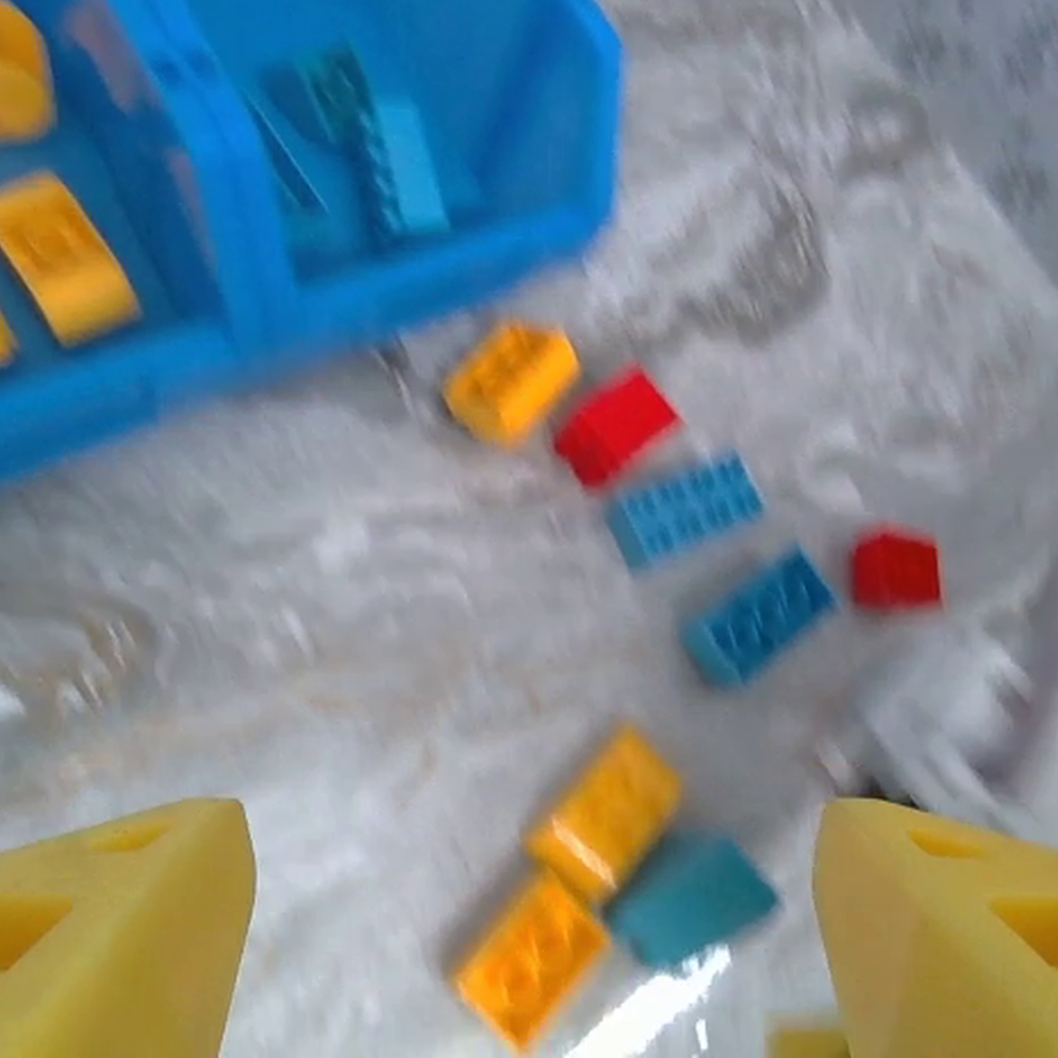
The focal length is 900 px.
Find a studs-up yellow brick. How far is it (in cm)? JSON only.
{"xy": [617, 808], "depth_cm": 32.7}
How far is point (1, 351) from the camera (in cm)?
31.3
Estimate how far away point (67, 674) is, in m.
0.303
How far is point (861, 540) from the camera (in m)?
0.408
